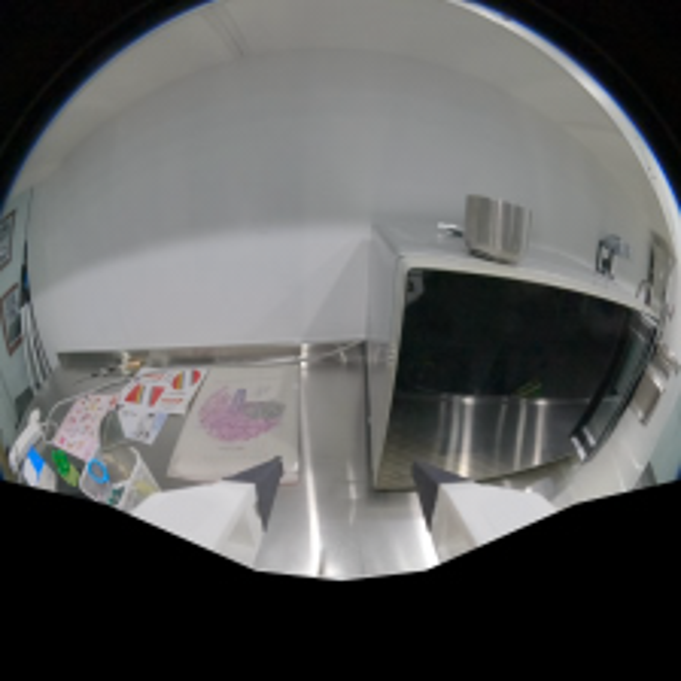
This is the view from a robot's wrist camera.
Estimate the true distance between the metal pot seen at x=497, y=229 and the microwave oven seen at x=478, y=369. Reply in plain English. roughly 11.5 cm
